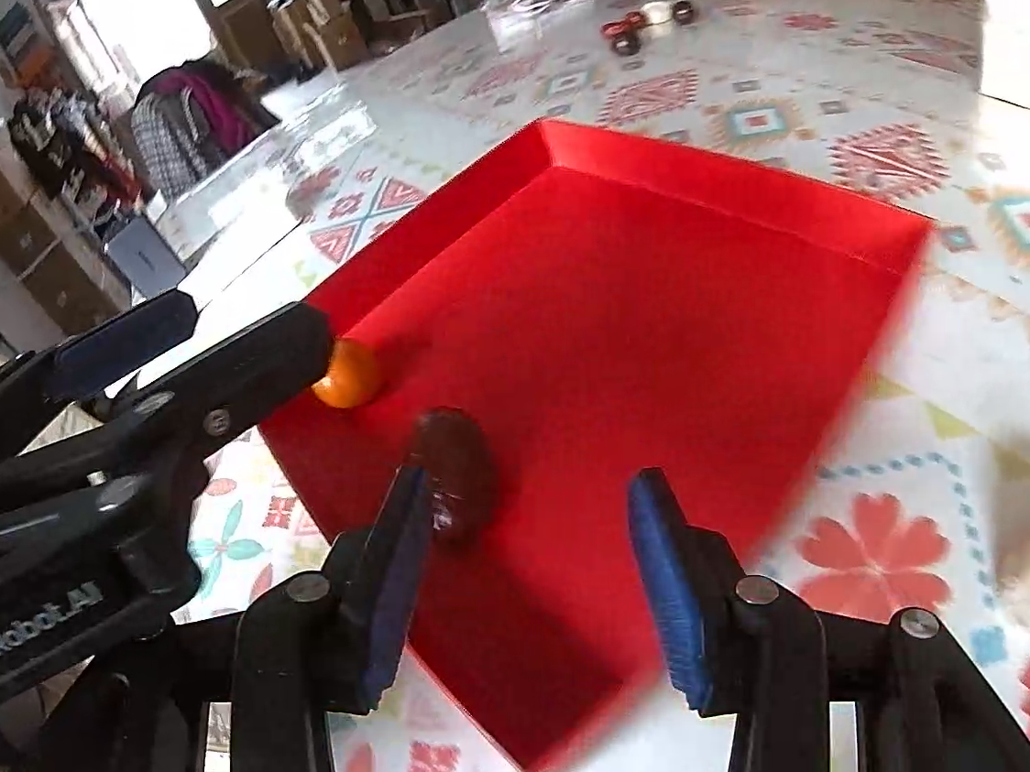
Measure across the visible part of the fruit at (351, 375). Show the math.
Real size ≈ 3.1 cm
Opposite edges: (335, 408), (366, 346)
Size in pixels = √((366 - 335)² + (408 - 346)²) = 69 px
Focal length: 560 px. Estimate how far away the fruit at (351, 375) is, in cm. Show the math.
Depth = focal length · real size / size in pixels = 560 · 3.1 / 69 = 25.2 cm
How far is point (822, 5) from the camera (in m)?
0.440
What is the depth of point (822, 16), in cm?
42.0
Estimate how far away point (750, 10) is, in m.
0.467
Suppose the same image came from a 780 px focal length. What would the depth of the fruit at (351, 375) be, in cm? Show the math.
Depth = focal length · real size / size in pixels = 780 · 3.1 / 69 = 35.0 cm
